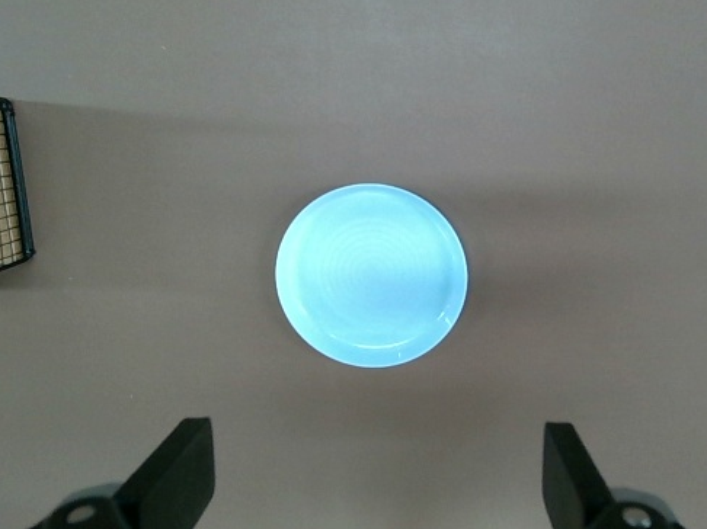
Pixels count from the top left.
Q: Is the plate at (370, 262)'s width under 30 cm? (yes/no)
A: Yes.
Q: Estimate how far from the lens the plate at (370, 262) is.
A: 55.6 cm, roughly.
